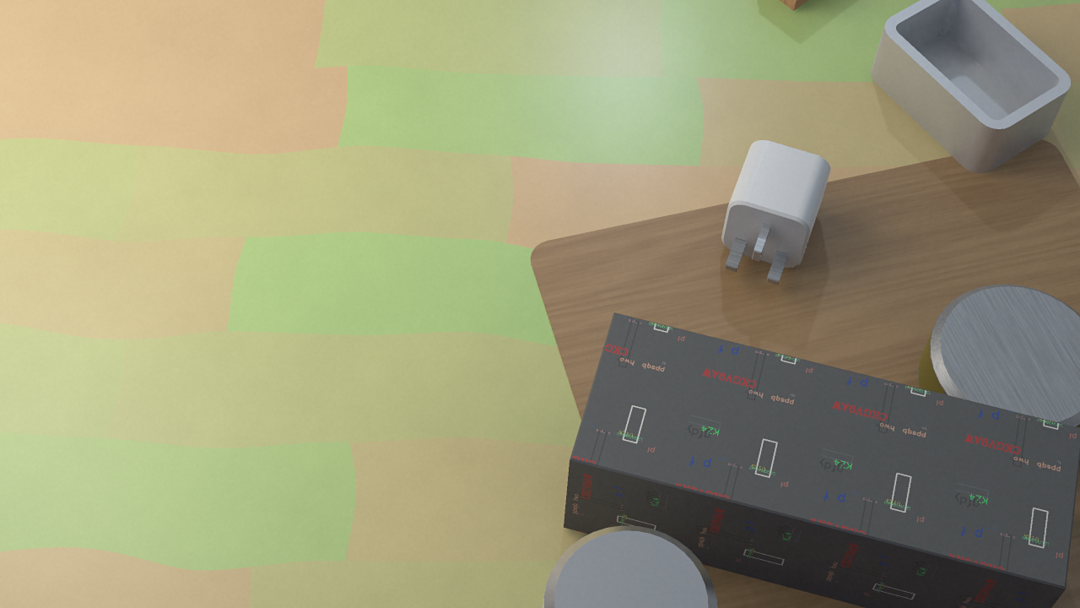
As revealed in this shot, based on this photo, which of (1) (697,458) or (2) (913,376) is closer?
(1) (697,458)

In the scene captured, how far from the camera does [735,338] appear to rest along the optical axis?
0.818 metres

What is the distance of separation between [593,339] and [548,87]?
0.165m

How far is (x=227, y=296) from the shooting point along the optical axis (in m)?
0.825

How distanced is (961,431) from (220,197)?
0.399m

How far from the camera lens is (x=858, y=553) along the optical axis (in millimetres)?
699

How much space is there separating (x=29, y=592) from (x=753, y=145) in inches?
16.26

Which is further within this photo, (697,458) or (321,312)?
(321,312)

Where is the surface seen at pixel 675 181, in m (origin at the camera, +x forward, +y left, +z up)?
(0.871, -0.073, 0.065)

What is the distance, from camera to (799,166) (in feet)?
2.697

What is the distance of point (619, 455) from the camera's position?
702mm

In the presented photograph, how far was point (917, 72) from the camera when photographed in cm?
87.3

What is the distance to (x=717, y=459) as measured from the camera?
2.303 ft

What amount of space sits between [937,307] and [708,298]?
0.386 ft

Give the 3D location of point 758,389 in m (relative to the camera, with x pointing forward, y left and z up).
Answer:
(0.721, -0.097, -0.038)

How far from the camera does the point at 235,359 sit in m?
0.805
